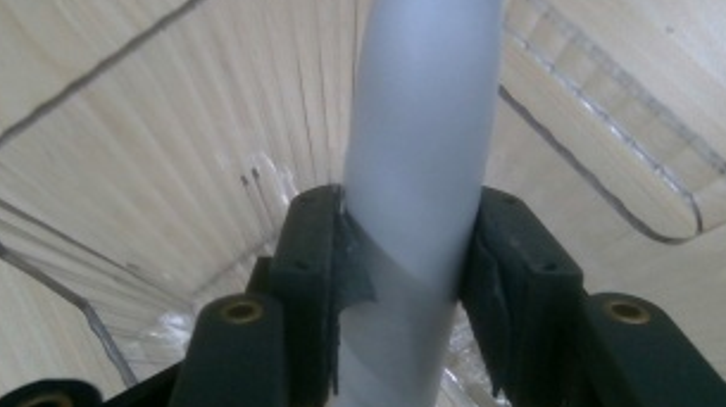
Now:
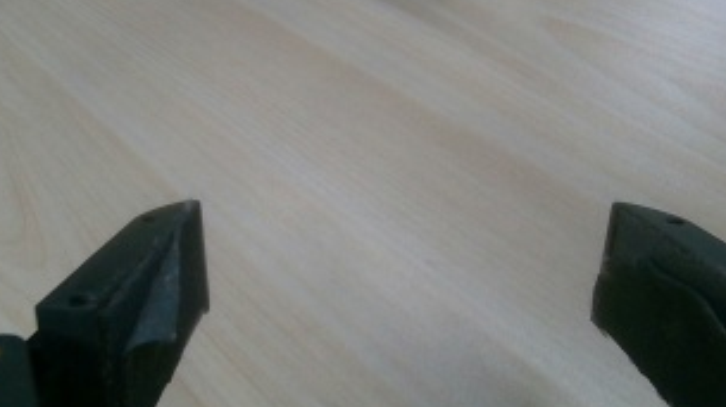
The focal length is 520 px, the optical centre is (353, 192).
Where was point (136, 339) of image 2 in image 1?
on the gripper
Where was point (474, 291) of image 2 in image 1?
out of view
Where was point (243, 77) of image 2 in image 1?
out of view
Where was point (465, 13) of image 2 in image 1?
out of view
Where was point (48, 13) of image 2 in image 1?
out of view
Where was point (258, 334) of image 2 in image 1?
out of view
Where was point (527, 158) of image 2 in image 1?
out of view
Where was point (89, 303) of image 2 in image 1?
on the gripper
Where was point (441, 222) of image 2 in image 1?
out of view
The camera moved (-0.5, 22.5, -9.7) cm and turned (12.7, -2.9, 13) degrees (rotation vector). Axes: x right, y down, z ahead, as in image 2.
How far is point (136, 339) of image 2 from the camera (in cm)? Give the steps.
Same point in image 1: it moves with the camera, so can't triangulate
Depth ≈ 7.0 cm
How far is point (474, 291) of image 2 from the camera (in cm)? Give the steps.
Same point in image 1: out of view, so can't triangulate
Depth ≈ 14.8 cm
